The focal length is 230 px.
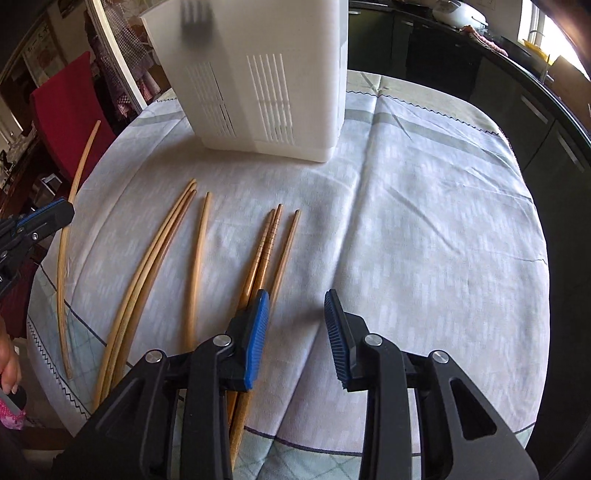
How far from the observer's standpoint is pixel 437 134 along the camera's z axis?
0.189m

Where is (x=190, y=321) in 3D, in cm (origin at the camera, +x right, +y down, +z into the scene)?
(-6.6, 5.0, 13.1)

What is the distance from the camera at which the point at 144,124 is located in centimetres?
26.7

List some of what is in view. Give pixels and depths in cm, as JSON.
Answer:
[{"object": "chopsticks", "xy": [259, 255], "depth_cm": 14.6}, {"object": "tabletop", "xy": [425, 222], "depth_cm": 14.6}]

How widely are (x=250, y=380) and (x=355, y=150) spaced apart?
186mm

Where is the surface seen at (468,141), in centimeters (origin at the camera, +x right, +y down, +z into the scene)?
(20.3, -11.9, 18.5)

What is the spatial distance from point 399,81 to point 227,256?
34.4cm

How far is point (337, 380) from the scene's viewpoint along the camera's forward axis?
0.358ft

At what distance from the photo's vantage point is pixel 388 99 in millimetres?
221

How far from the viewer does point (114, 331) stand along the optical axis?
127 millimetres

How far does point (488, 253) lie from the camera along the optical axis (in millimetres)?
129

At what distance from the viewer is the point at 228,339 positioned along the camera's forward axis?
0.250ft

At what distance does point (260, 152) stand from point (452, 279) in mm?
183

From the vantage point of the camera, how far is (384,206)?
15.5cm

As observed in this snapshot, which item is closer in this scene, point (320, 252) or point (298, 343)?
point (298, 343)

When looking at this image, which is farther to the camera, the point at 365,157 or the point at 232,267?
the point at 365,157

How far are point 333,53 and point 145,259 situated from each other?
19.2 centimetres

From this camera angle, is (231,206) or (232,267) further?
(231,206)
